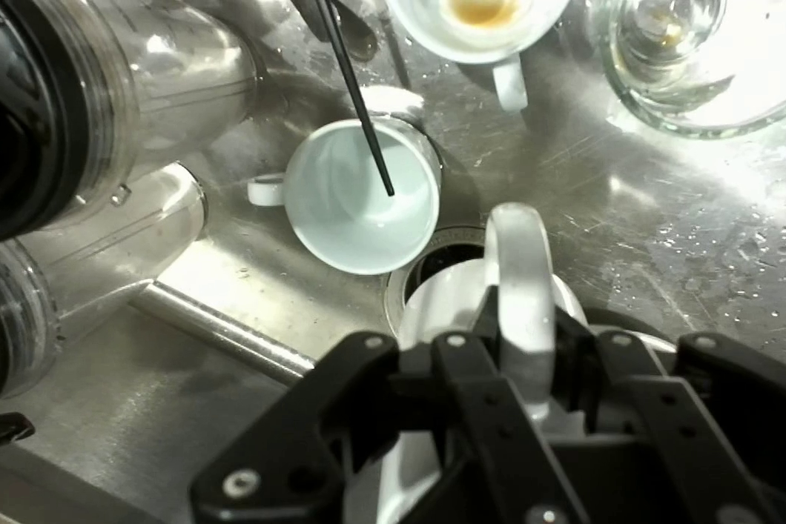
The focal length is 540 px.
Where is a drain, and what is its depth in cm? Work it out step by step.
Location: (457, 245)
Opposite edges: (384, 309), (477, 227)
Apparent span = sqrt((477 - 384)^2 + (309 - 227)^2) = 124 px
Physical span ≈ 9.4 cm
Depth = focal length * physical span / apparent span = 540 * 9.4 / 124 = 40.9 cm
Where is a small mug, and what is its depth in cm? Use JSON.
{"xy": [364, 228], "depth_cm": 35.3}
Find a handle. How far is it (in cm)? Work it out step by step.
Location: (509, 76)
Opposite edges: (505, 59), (515, 111)
Apparent span = sqrt((515 - 505)^2 + (111 - 59)^2) = 53 px
Physical span ≈ 2.6 cm
Depth = focal length * physical span / apparent span = 540 * 2.6 / 53 = 26.5 cm
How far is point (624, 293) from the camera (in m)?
0.367
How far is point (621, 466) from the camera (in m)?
0.088
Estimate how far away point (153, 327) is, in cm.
40.8
